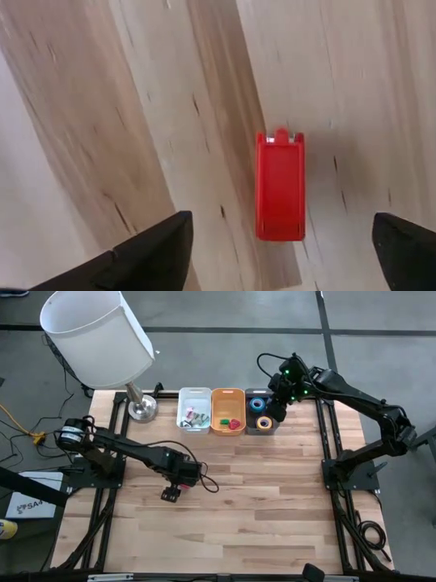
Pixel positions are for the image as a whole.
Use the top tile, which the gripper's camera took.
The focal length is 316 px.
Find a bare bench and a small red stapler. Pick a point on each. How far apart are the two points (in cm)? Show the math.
Bare bench: at (411, 116), depth ≈ 12.1 cm
Small red stapler: at (280, 187), depth ≈ 10.8 cm
Offset across the image ≈ 5.8 cm
Depth offset = 12.1 - 10.8 = 1.3 cm
Straight-line distance = √(offset across the image² + depth offset²) = √(5.8² + 1.3²) = 5.9 cm
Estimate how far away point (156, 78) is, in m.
0.118
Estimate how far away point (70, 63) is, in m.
0.117
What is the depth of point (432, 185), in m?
0.128
